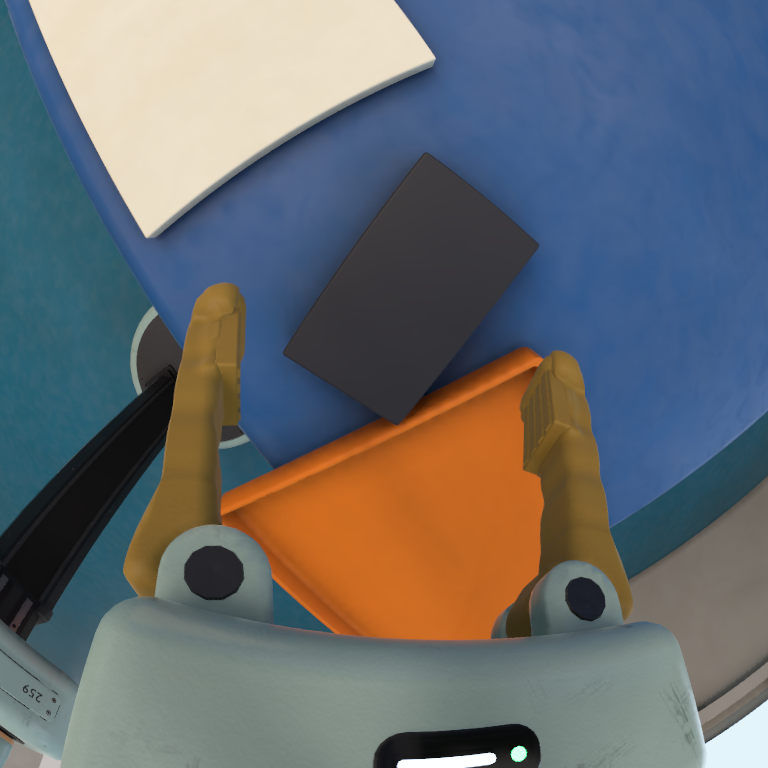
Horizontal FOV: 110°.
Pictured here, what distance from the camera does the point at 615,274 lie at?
10.23 inches

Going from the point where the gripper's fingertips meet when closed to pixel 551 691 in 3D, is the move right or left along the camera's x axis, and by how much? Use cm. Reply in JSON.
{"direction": "right", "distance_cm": 1.7}

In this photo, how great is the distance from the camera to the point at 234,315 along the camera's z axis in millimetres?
111

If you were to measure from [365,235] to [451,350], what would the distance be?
8.8cm

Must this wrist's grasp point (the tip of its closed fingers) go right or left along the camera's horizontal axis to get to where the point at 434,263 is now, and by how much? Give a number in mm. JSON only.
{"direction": "right", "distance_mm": 26}

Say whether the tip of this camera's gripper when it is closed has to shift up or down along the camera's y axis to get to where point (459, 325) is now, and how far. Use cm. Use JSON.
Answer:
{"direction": "up", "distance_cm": 2.4}

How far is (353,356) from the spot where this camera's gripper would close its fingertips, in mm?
111

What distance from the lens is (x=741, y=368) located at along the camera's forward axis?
0.979 ft

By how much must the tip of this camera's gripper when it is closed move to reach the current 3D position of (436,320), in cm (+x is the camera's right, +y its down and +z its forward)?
(2.8, -2.7, 10.3)

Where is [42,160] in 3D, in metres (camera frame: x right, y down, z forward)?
(-1.090, -0.713, 0.797)

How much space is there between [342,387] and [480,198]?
14.3 centimetres

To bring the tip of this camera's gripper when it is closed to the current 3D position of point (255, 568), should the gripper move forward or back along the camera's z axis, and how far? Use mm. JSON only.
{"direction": "back", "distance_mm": 81}

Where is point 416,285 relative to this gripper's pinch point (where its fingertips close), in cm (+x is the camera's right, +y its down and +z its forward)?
(1.5, -4.6, 9.4)

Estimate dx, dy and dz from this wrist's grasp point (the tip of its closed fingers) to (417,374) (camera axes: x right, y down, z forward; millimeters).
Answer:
(17, 6, 116)

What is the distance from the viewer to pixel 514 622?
0.067m

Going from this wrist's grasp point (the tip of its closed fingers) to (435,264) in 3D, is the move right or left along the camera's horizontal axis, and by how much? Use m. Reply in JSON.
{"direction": "right", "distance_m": 0.026}

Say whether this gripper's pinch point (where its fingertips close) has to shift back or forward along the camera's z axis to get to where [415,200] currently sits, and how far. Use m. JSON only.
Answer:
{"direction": "forward", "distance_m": 0.075}

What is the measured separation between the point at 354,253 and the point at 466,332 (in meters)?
0.083

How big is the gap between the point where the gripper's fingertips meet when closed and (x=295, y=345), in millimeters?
120

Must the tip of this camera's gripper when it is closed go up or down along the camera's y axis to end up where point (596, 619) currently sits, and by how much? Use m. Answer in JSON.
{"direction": "down", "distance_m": 0.054}
